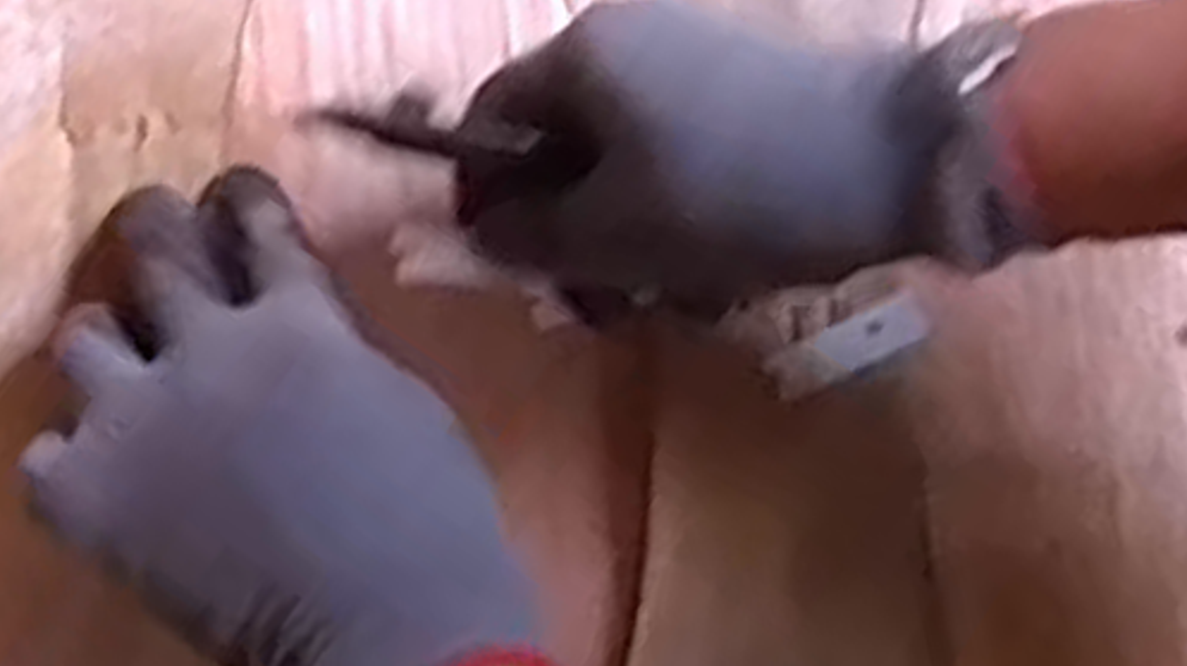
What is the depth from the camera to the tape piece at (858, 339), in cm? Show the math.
Edges: (776, 382), (926, 312)
Physical size parallel to the image plane ~ 4.4 cm
Apparent size = sqrt((926 - 776)**2 + (382 - 312)**2) = 166 px
Focal length ~ 1770 px
Depth = focal length * physical size / apparent size = 1770 * 4.4 / 166 = 46.9 cm
